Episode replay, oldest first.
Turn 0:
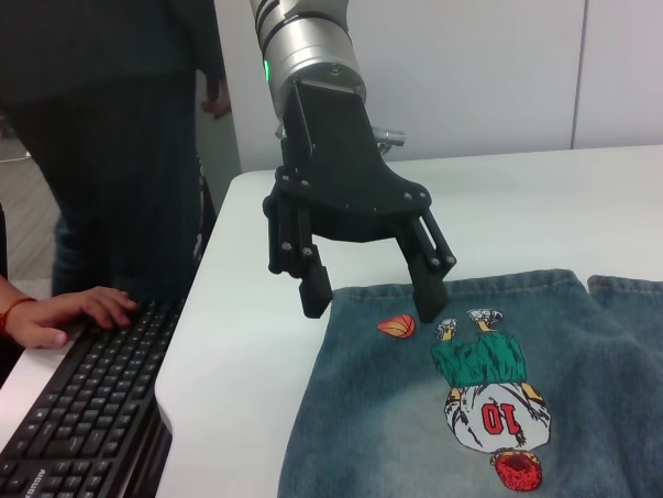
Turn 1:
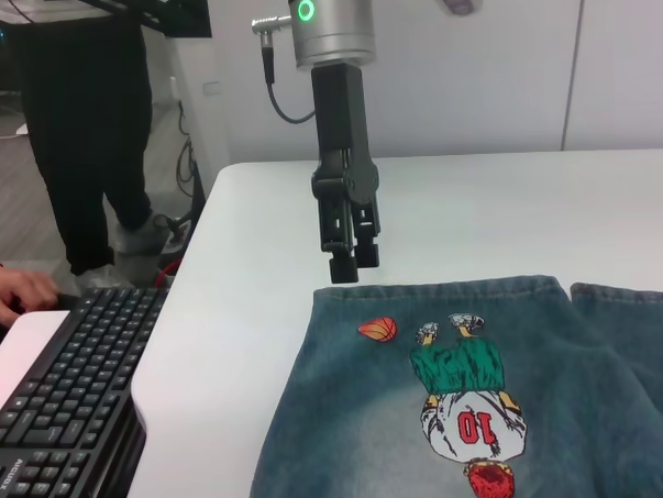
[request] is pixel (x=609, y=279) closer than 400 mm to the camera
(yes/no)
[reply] no
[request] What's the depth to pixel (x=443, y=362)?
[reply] 424 mm
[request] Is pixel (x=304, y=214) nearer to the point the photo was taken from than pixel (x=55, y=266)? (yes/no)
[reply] yes
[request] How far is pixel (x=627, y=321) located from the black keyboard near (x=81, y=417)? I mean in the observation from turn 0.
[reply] 402 mm
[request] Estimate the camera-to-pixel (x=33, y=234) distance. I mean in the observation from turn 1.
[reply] 1862 mm
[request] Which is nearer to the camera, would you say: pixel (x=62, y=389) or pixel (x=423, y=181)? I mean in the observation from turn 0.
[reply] pixel (x=62, y=389)
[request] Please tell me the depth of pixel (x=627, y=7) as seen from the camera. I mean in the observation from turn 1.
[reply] 676 mm
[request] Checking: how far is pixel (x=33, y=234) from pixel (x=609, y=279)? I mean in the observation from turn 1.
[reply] 1704 mm
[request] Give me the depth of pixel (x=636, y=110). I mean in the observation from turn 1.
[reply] 731 mm
